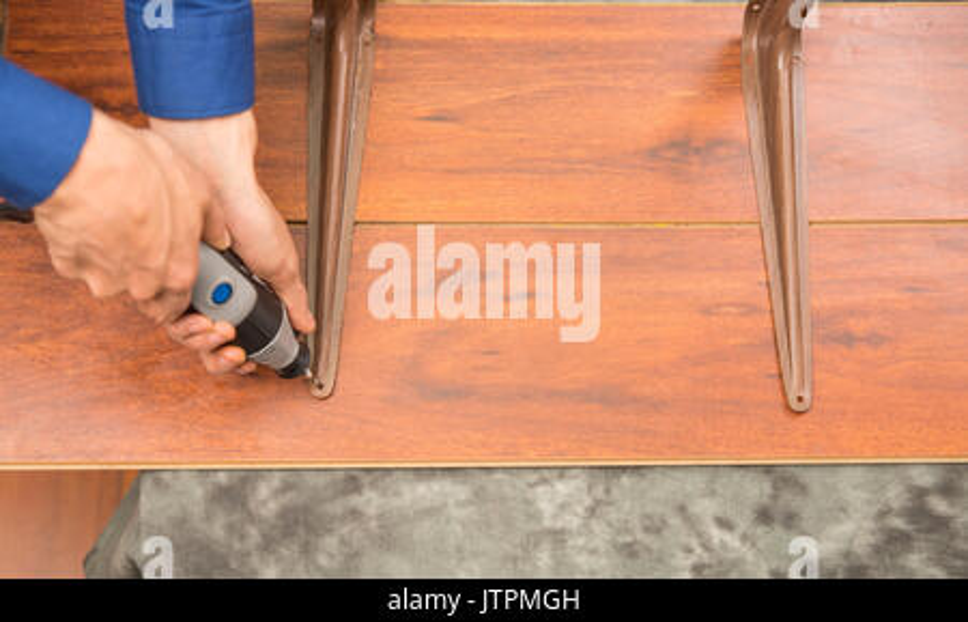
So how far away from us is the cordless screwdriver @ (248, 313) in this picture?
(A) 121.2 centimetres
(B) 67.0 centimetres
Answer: (B)
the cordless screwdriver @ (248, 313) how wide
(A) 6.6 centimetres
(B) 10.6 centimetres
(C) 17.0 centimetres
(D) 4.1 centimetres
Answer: (D)
